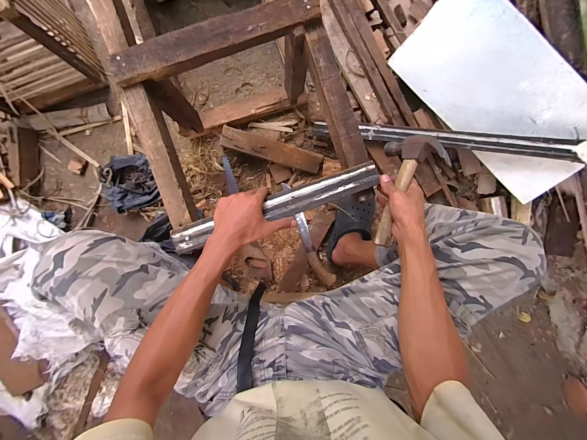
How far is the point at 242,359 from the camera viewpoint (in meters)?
0.427

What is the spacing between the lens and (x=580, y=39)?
640 mm

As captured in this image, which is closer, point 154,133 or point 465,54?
point 154,133

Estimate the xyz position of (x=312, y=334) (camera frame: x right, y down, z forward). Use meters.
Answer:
(0.035, 0.213, 0.473)

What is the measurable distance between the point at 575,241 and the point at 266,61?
1145 millimetres

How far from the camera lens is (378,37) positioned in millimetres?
798

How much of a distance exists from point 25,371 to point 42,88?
902 millimetres

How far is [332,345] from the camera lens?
0.466 meters

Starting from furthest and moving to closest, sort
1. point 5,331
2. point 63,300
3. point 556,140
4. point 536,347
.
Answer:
1. point 536,347
2. point 5,331
3. point 556,140
4. point 63,300

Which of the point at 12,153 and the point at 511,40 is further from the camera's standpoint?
the point at 12,153

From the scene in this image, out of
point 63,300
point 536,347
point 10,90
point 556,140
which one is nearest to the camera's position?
point 63,300

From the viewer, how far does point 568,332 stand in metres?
0.910

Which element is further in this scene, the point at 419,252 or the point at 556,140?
the point at 556,140

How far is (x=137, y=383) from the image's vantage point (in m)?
0.336

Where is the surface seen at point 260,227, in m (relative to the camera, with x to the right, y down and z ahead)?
(-0.060, 0.013, 0.458)

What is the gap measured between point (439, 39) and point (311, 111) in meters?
0.396

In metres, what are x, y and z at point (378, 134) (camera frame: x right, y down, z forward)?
(0.256, -0.255, 0.759)

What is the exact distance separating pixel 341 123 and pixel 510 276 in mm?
378

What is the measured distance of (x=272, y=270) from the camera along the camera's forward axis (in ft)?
2.832

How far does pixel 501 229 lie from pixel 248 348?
448 mm

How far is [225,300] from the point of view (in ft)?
1.750

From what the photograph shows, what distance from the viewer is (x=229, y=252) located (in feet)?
1.391

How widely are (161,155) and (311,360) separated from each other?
0.462 meters
